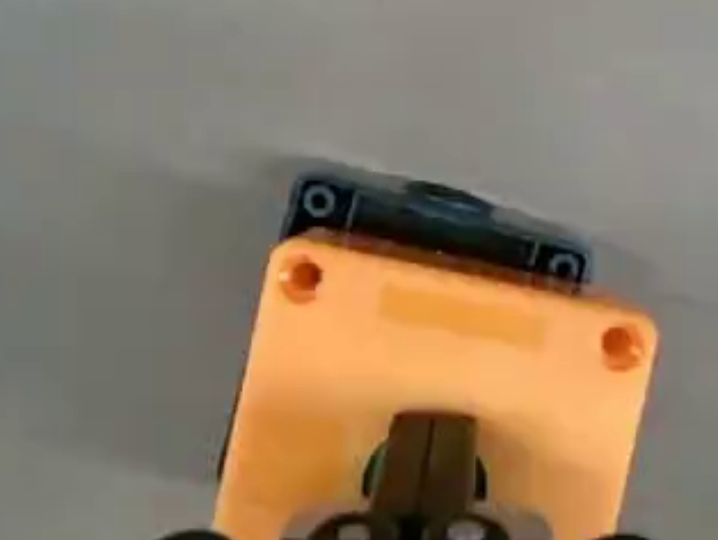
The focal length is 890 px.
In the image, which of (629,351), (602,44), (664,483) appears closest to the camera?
(629,351)

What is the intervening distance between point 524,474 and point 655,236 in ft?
0.29

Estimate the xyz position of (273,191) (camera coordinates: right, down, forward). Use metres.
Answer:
(-0.021, -0.020, 0.228)

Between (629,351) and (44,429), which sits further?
(44,429)

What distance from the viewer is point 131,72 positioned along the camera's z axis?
0.23 meters

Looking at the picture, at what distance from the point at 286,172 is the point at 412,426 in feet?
0.32

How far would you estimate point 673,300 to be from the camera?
0.22 m

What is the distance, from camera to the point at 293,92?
223 millimetres

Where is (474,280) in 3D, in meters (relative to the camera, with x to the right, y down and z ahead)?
(0.021, 0.002, 0.160)

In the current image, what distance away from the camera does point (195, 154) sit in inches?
8.98

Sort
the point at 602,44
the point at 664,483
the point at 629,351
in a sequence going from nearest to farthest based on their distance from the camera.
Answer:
the point at 629,351 → the point at 602,44 → the point at 664,483

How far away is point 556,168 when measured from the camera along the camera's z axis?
22.0cm

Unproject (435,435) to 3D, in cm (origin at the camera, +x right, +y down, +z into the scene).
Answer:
(1.3, 2.6, 14.3)

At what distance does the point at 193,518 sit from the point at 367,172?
0.10 m

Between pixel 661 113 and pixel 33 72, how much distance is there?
15.7 centimetres

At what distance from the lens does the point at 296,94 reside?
22.3cm

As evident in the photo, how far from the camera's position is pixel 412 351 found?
6.35 inches

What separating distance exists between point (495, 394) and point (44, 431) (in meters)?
0.14

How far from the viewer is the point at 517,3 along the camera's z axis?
0.700 ft

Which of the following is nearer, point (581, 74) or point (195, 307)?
point (581, 74)

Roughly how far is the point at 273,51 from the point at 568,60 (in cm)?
7.4

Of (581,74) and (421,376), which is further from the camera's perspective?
(581,74)

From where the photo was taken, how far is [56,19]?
0.737ft
